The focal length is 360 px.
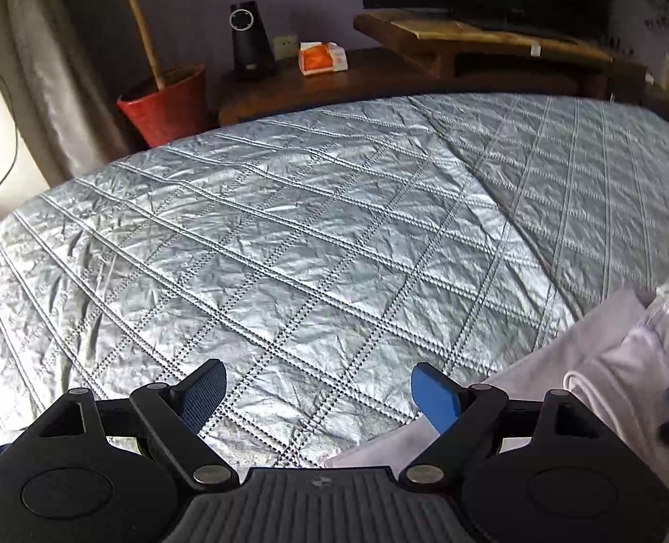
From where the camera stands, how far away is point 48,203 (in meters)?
0.397

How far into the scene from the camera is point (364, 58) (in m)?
1.013

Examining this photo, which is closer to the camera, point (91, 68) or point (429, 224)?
point (429, 224)

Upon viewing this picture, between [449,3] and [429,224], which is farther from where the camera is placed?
[449,3]

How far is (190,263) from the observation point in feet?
0.949

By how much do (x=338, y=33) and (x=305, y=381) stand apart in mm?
1270

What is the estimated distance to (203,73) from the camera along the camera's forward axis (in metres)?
0.786

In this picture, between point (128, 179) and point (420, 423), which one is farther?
point (128, 179)

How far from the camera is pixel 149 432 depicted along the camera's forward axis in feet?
0.233

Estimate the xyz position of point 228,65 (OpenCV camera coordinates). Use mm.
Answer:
(-352, -708, 1055)

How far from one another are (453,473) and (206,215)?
1.054 ft

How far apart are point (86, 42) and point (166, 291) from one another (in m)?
1.053

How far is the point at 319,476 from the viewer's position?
0.200ft

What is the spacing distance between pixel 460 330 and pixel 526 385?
0.192 feet

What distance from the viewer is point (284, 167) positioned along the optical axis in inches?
14.38

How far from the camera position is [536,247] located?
10.67 inches

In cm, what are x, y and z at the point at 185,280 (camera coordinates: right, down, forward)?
(-12.2, 0.7, 27.9)
